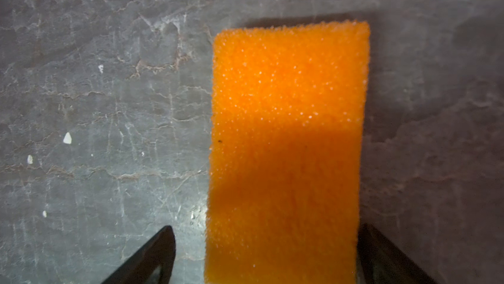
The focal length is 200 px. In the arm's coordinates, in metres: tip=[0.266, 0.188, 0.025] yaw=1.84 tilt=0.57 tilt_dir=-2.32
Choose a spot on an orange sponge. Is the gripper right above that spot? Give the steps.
Orange sponge: at (290, 85)
Where the gripper would land: (261, 238)
Gap right in the picture ≈ 0.015 m
Gap up in the picture ≈ 0.065 m
Picture right, in the arm's axes = (cos(yaw), sin(yaw)) = (cos(1.84), sin(1.84)) = (-0.266, 0.964)
Picture up, in the arm's axes = (-sin(yaw), cos(yaw)) = (-0.964, -0.266)
Move = gap right × picture right + gap up × picture up = 0.015 × (-0.266, 0.964) + 0.065 × (-0.964, -0.266) = (-0.067, -0.003) m
New position = tip + move = (0.266, 0.188) + (-0.067, -0.003) = (0.199, 0.185) m
Distance to move = √((-0.067)² + (-0.003)²) = 0.067 m
Lined up (within 0.02 m)? 0.067 ≥ 0.02, so no
